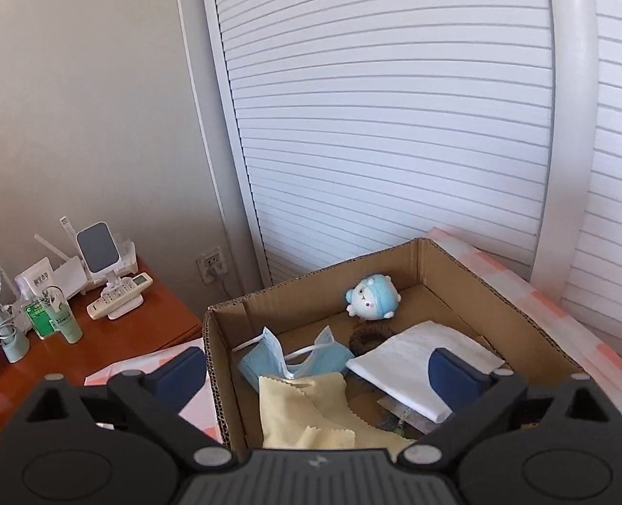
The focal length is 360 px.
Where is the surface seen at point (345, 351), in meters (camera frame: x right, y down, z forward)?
(0.031, 0.089, 0.315)

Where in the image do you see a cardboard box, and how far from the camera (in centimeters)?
(486, 308), 30.4 centimeters

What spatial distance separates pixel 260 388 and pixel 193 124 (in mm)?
761

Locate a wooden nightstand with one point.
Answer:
(149, 324)

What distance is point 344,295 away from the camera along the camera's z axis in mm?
384

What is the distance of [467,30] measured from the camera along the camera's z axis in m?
0.35

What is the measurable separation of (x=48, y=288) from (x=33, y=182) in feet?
1.03

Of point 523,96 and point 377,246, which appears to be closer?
point 523,96

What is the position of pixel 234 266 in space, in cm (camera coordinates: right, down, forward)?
(-22.7, 4.0, 104.6)

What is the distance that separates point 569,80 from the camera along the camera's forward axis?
0.27 metres

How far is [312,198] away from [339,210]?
0.250ft

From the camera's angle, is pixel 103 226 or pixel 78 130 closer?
pixel 103 226

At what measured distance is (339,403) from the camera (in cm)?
27.0

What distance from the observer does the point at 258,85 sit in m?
0.71

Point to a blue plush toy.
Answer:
(372, 297)

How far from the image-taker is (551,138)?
0.33 m

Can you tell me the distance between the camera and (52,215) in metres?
0.65

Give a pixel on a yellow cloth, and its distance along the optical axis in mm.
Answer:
[303,410], 231 mm

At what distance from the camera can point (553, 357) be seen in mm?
222

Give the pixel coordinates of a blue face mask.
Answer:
(274, 362)

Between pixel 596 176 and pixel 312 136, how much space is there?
1.655ft

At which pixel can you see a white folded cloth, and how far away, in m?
(418, 367), 0.278 m

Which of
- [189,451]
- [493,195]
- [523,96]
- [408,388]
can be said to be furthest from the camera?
[493,195]
